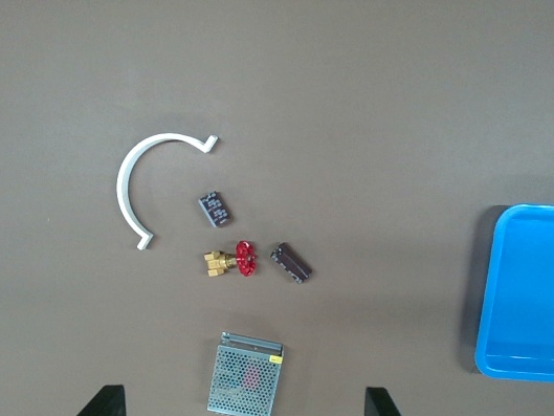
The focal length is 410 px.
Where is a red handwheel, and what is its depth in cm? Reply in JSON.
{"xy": [244, 252], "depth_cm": 58.3}
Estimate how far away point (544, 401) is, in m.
0.647
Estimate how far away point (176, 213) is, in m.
0.612
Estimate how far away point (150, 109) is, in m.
0.586
